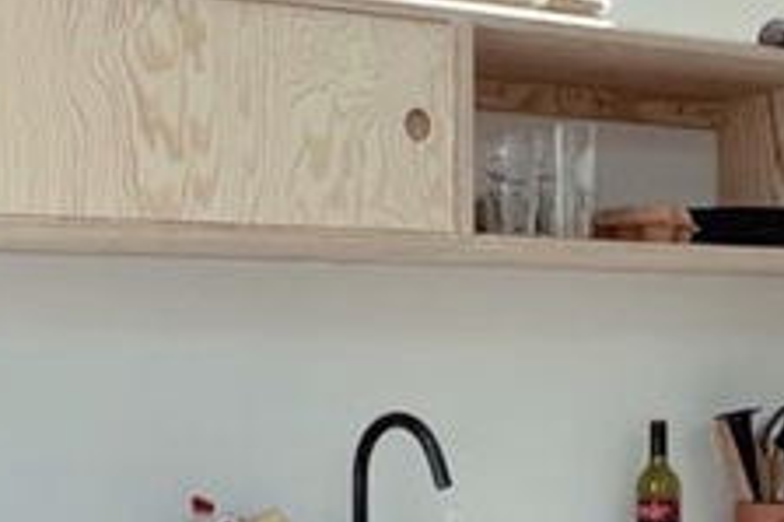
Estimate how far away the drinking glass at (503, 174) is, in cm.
222.1
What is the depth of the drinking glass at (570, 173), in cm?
222.7
